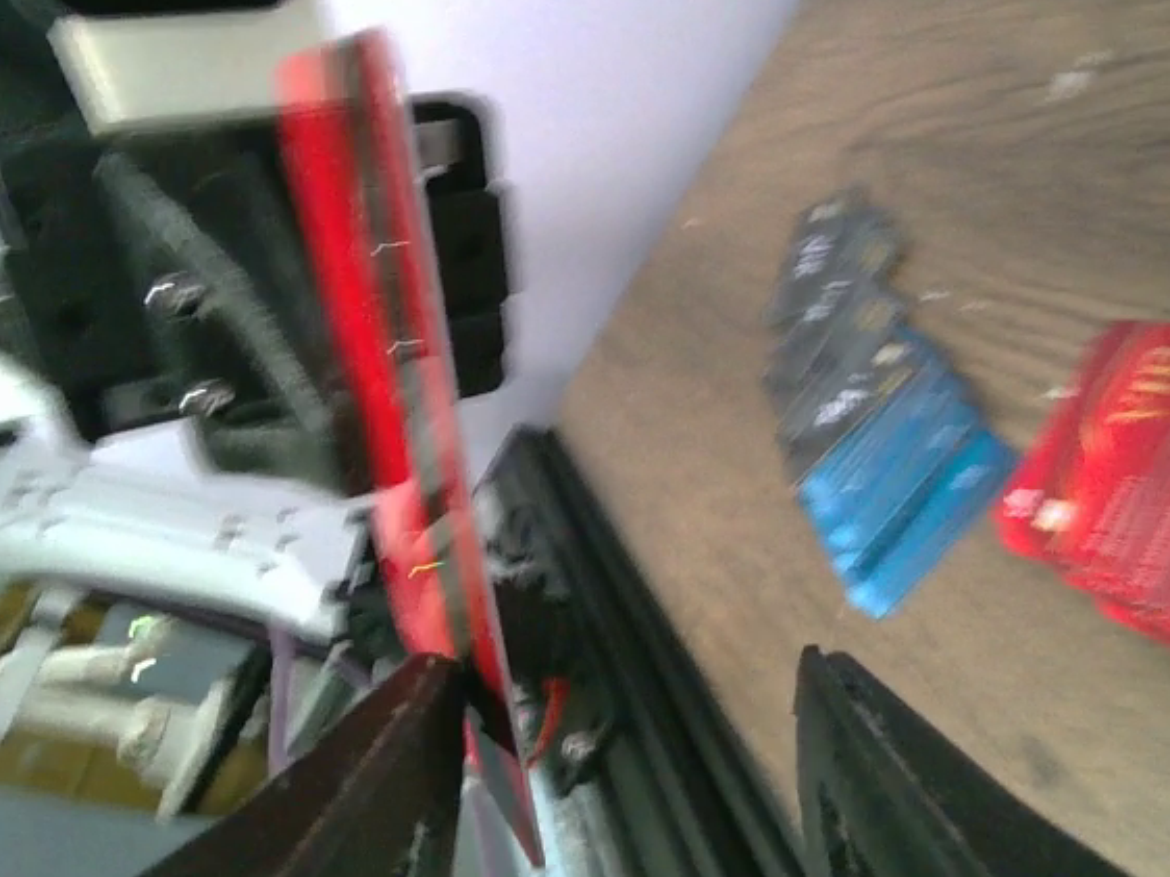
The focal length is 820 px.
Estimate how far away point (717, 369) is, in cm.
52.5
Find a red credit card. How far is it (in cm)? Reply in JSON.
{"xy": [1029, 500], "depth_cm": 29.1}
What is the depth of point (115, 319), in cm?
16.2
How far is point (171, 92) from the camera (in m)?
0.152
